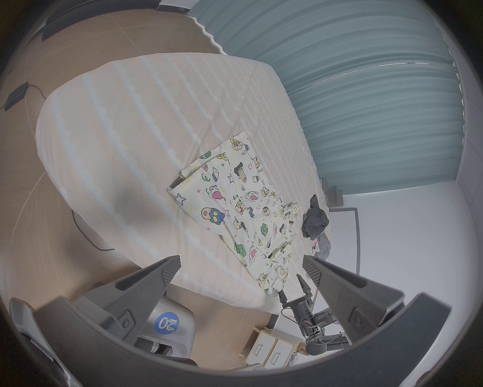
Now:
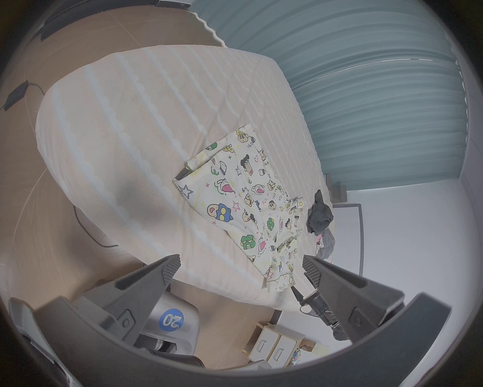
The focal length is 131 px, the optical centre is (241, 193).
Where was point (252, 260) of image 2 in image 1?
[245, 265]
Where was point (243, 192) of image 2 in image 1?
[234, 200]
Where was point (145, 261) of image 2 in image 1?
[141, 265]
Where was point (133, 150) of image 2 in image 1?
[130, 159]
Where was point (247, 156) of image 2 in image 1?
[240, 163]
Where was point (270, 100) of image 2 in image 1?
[265, 107]
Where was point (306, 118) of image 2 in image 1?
[302, 123]
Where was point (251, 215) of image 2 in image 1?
[242, 223]
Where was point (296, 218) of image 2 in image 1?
[291, 223]
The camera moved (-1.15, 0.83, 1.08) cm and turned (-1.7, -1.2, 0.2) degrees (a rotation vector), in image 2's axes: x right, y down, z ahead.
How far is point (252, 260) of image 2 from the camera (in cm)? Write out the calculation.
Same point in image 1: (245, 265)
Lens distortion: too large to triangulate
Depth ~ 34.8 cm
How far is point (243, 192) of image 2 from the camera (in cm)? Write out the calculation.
Same point in image 1: (234, 200)
Lens distortion: small
Without the rotation = (234, 200) rotated by (1.7, 1.2, -0.2) degrees = (237, 196)
Parallax in x = 237 - 243 = -6 px, too small to triangulate
Depth ~ 33.7 cm
